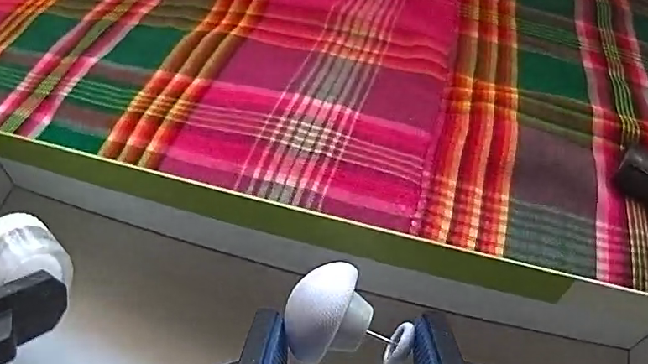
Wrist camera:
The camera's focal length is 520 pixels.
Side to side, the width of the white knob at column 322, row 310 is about 1.9 cm.
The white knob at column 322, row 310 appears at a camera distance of 11.1 cm.
